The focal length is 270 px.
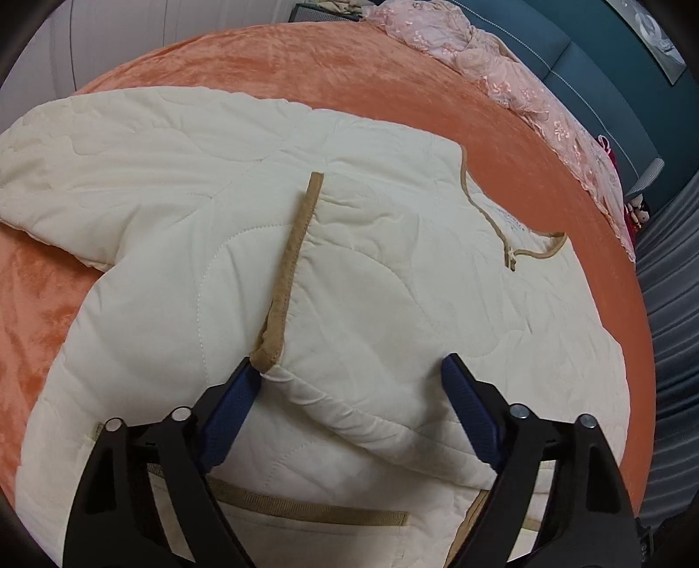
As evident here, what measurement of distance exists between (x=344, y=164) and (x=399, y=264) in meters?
0.093

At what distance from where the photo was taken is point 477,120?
17.93 inches

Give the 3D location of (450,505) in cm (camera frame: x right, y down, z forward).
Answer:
(5.7, 12.4, 10.5)

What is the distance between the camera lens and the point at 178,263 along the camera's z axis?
10.8 centimetres

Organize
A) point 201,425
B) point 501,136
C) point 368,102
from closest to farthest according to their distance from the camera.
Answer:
point 201,425 → point 368,102 → point 501,136

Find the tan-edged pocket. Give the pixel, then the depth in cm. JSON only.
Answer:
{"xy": [306, 510], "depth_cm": 8.8}

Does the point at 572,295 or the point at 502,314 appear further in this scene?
the point at 572,295

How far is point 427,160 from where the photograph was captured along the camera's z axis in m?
0.218

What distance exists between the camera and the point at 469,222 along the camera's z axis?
0.212 m

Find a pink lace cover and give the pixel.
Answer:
[502, 74]

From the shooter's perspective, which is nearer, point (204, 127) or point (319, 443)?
point (319, 443)

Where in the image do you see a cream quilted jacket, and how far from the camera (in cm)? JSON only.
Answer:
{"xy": [358, 271], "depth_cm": 12.5}

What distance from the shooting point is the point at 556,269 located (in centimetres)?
23.7

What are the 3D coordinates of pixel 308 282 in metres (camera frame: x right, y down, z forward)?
(-0.017, -0.001, 0.114)

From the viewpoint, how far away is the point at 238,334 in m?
0.110

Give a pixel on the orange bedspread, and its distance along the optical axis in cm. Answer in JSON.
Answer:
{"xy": [271, 60], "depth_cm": 28.9}

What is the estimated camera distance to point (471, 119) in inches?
17.31

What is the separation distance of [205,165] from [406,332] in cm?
14.8

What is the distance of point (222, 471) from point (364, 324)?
0.302 feet

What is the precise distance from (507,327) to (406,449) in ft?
0.371

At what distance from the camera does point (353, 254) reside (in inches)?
5.06

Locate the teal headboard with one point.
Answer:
(581, 57)
